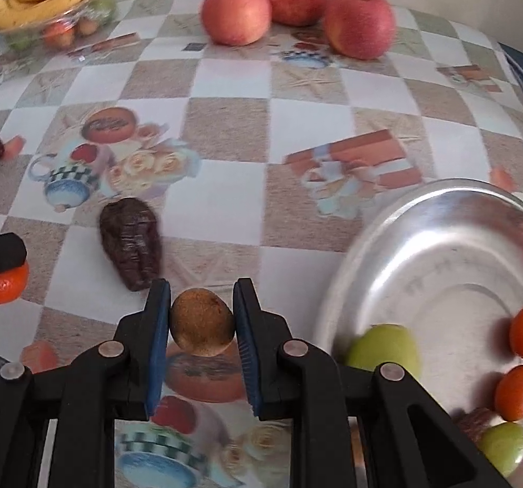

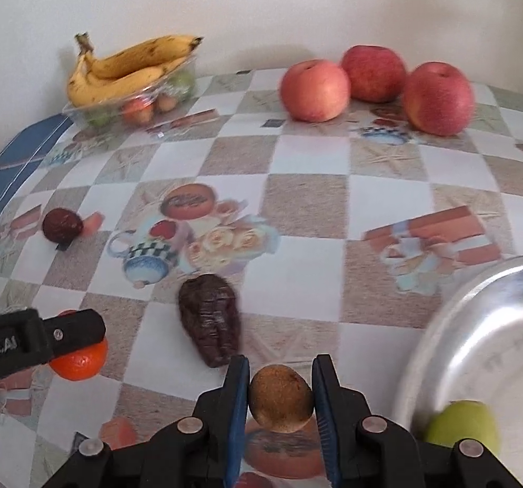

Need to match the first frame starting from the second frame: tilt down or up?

Down

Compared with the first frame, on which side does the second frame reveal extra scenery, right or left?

Left

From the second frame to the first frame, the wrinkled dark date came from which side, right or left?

Right

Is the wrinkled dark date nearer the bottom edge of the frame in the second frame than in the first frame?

Yes

